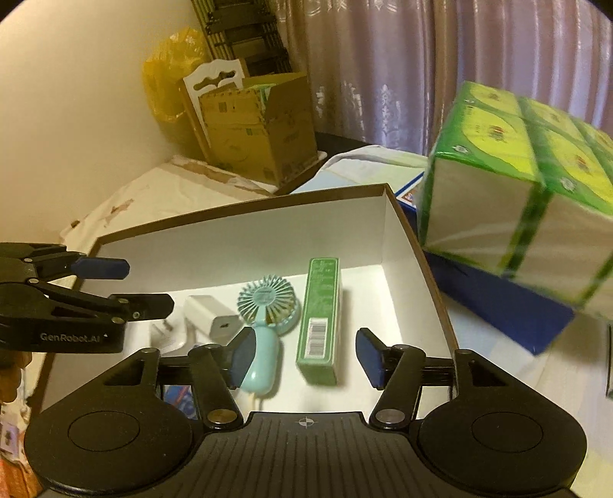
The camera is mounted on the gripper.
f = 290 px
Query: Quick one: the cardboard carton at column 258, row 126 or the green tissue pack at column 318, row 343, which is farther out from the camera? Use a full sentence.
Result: In terms of distance to the camera, between the green tissue pack at column 318, row 343 and the cardboard carton at column 258, row 126 the larger belongs to the cardboard carton.
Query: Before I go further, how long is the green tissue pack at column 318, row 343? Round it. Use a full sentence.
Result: Based on the photo, the length of the green tissue pack at column 318, row 343 is estimated at 5 inches.
